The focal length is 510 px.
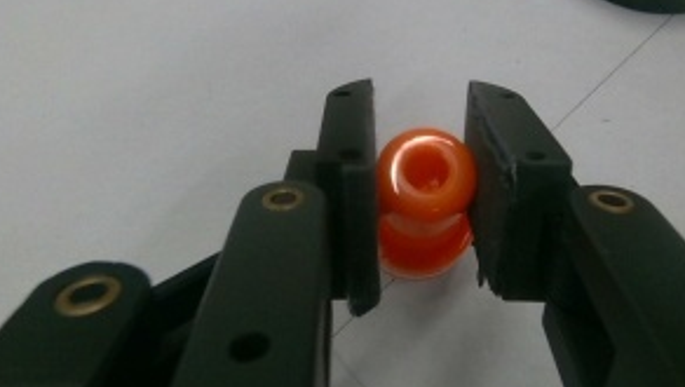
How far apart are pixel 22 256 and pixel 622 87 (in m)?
0.163

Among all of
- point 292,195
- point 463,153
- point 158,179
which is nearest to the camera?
point 292,195

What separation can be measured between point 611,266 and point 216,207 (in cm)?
9.6

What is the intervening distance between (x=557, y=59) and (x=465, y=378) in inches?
3.58

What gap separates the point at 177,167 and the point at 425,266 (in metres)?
0.070

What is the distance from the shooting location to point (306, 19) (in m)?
0.150

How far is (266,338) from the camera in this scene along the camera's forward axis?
0.181 ft

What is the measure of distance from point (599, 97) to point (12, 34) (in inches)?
6.71

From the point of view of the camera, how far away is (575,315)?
7.8 centimetres

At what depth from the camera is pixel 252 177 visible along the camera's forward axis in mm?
134

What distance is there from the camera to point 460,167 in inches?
3.92

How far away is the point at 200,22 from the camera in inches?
6.01

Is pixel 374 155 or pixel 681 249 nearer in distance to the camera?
pixel 681 249

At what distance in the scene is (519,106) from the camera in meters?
0.098

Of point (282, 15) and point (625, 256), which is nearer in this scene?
point (625, 256)

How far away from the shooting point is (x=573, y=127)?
132 mm

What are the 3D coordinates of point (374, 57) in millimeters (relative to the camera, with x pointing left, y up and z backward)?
(-9, 39, -144)

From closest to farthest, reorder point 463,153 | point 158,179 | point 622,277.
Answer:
point 622,277 → point 463,153 → point 158,179

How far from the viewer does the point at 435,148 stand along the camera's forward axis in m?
0.101

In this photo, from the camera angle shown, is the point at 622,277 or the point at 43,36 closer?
the point at 622,277

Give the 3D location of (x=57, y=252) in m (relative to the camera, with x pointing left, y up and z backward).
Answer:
(0.069, -0.014, -0.130)

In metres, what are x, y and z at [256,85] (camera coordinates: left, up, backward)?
(0.024, 0.030, -0.143)
